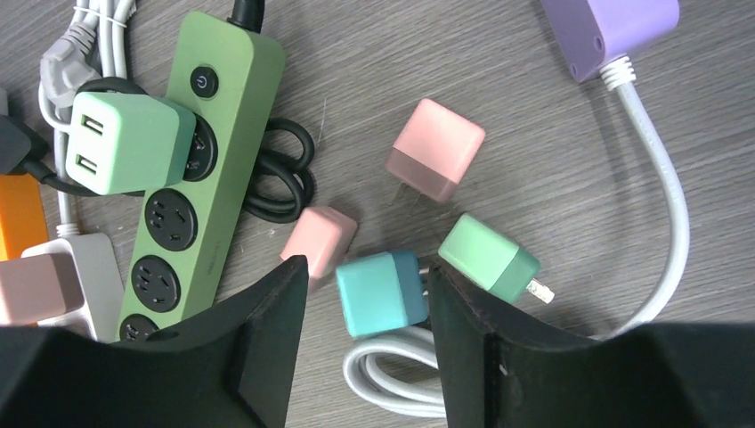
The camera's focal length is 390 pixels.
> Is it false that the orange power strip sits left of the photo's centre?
No
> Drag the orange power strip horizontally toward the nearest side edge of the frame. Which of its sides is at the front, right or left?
Left
